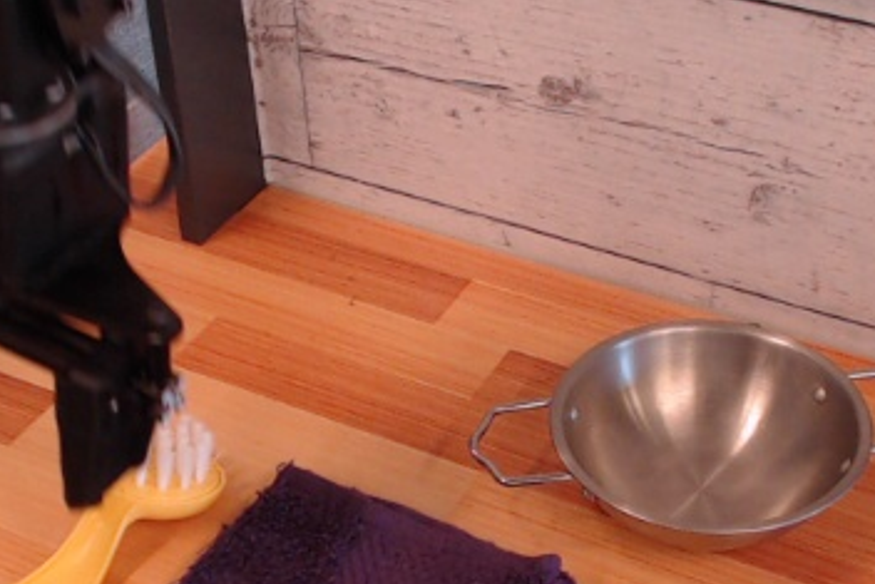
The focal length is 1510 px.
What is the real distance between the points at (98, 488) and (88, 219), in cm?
6.9
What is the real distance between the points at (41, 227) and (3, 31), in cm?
5.3
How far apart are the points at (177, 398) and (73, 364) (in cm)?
2.7
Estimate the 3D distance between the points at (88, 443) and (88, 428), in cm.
0.5
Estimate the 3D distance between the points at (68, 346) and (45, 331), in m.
0.008
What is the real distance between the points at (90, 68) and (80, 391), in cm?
7.7
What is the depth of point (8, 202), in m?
0.350
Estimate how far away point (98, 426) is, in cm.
37.8
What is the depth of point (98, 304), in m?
0.365
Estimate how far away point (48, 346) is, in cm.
38.3
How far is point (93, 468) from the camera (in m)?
0.390
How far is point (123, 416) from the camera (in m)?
0.382
